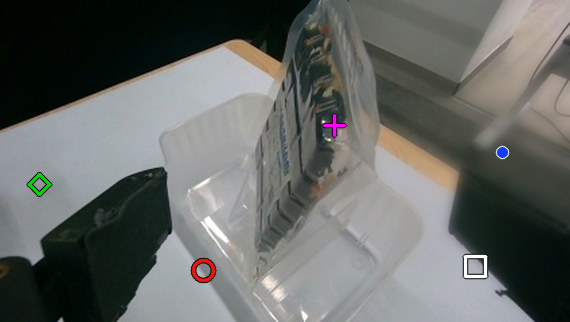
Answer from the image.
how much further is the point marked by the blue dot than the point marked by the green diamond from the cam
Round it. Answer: 0.96 meters
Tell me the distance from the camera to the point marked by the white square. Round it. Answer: 0.30 meters
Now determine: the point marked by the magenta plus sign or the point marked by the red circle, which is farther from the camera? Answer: the point marked by the red circle
